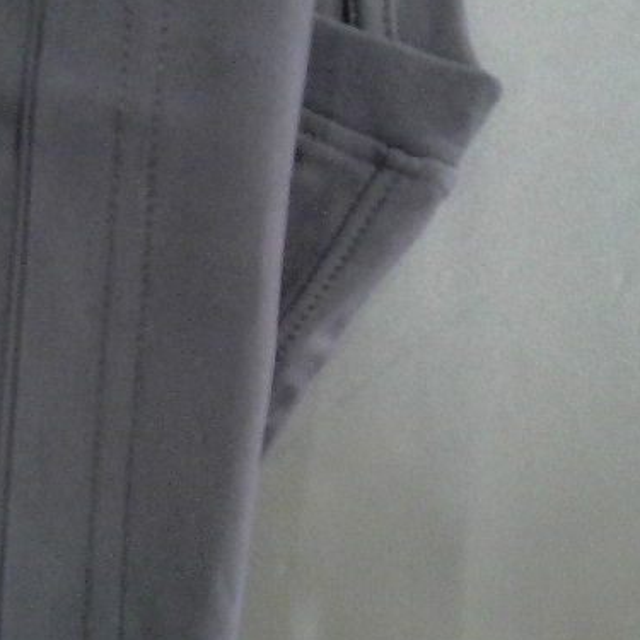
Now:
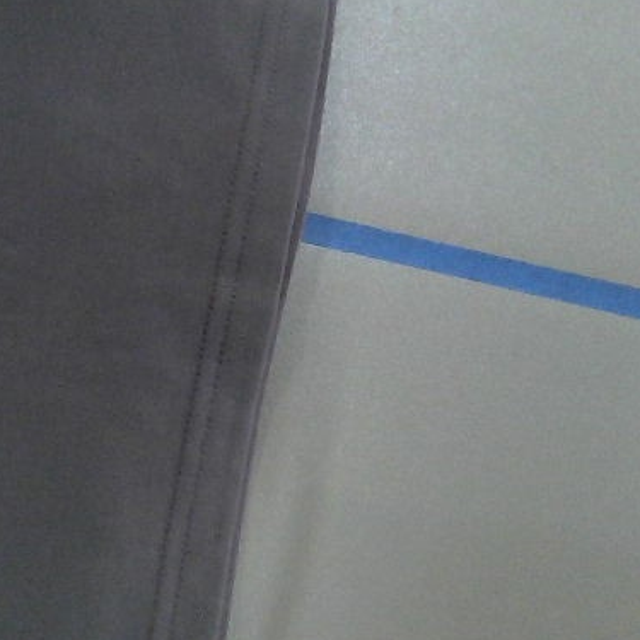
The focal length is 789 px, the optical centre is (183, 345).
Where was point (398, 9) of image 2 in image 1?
out of view
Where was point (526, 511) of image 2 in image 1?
out of view
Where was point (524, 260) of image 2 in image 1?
out of view
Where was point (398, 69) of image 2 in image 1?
out of view
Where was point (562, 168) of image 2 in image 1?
out of view
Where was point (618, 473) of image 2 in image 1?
out of view
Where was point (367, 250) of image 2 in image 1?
out of view
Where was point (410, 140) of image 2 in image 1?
out of view
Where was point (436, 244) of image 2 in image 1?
out of view
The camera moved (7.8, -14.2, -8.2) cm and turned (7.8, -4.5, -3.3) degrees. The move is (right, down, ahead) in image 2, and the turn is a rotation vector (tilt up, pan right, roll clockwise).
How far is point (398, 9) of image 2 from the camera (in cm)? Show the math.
Same point in image 1: out of view, so can't triangulate
Estimated depth ≈ 26.1 cm
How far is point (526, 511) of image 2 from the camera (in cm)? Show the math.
Same point in image 1: out of view, so can't triangulate
Estimated depth ≈ 25.3 cm
